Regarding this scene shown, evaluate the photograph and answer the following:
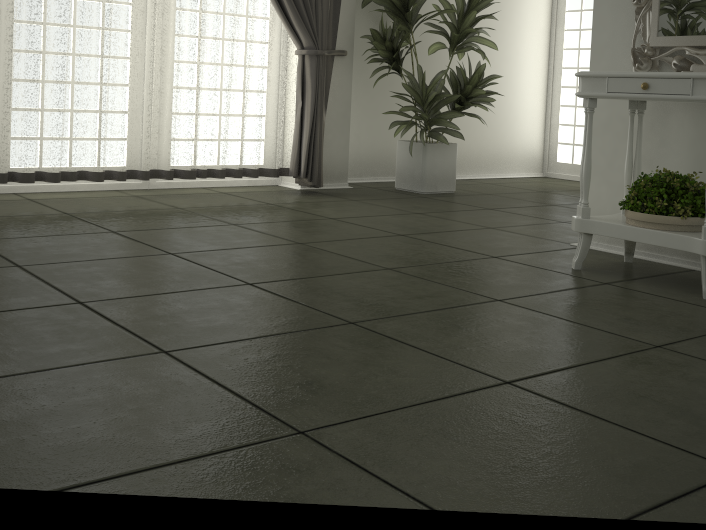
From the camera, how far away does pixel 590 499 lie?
1553mm

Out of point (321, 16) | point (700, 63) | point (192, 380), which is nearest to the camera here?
point (192, 380)

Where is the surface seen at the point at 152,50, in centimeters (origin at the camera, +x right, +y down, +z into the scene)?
(-119, -126, 515)

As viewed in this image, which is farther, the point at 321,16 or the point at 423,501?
the point at 321,16

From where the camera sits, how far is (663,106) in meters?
3.76

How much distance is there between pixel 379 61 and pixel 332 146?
0.70 metres

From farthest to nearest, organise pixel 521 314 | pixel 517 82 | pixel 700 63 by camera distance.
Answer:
pixel 517 82 > pixel 700 63 > pixel 521 314

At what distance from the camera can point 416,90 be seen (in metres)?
5.98

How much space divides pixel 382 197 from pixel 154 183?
1.47 m

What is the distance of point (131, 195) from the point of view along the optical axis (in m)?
5.33

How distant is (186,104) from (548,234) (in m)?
2.35

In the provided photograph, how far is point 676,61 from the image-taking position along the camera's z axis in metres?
3.60

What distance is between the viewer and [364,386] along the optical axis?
2.08 meters

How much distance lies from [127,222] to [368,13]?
3.03 metres

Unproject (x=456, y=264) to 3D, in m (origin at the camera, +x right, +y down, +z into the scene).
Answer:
(0.42, 0.00, 3.60)

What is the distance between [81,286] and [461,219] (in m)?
2.50

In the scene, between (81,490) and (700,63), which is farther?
(700,63)

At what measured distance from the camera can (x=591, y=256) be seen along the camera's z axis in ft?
12.9

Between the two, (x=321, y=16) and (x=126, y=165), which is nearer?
(x=126, y=165)

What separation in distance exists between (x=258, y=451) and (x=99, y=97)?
3780 millimetres

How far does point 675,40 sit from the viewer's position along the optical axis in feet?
11.8

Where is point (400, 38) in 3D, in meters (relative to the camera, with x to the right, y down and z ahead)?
(0.34, -1.60, 6.11)

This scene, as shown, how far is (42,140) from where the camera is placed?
497cm
